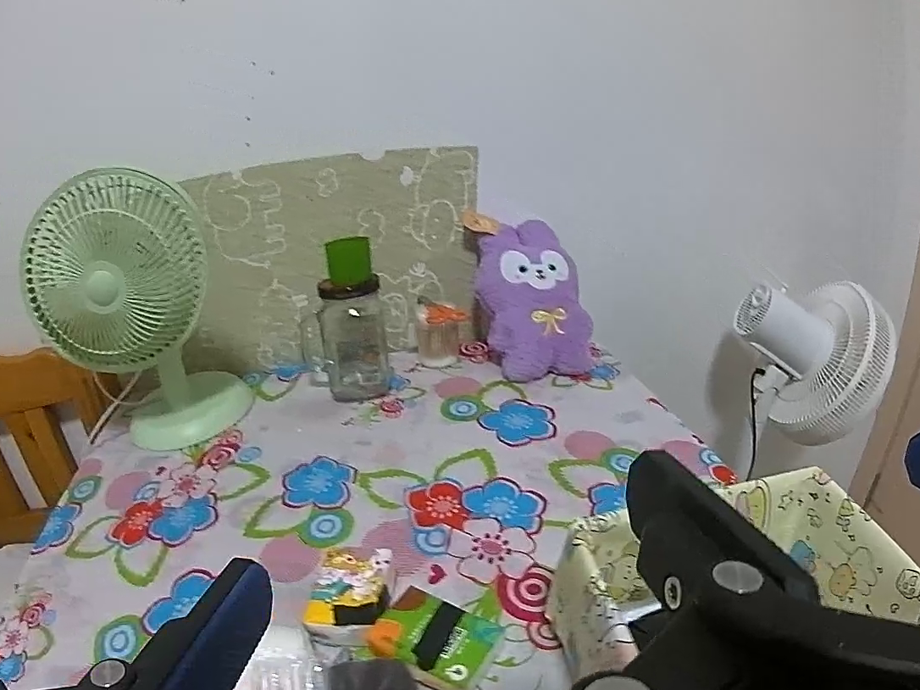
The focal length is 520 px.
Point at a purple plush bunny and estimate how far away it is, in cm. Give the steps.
Pixel: (528, 279)
Edges: (488, 312), (578, 291)
Span in pixels = √((578 - 488)² + (312 - 291)²) = 92 px
Actual span ≈ 11.9 cm
Depth = focal length × actual span / span in pixels = 520 × 11.9 / 92 = 67.3 cm
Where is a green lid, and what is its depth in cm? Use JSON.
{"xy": [349, 256], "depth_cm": 54.0}
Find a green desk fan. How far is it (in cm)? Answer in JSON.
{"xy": [113, 252], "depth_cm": 37.3}
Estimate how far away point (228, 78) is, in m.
0.498
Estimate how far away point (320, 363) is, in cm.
70.9
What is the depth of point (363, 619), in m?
0.311
